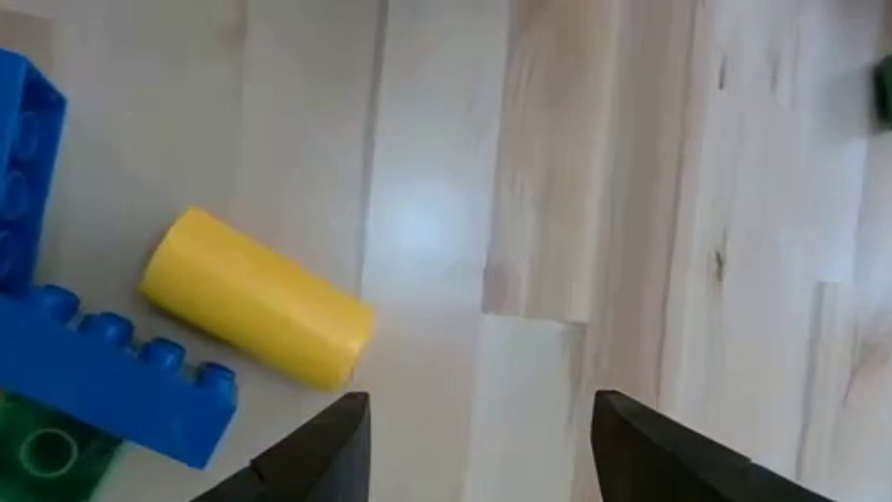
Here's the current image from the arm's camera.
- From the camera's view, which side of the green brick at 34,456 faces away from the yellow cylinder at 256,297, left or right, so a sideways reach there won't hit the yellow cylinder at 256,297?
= left
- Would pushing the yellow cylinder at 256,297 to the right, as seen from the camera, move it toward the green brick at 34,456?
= no
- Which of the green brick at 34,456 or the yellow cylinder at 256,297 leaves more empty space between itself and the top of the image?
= the green brick
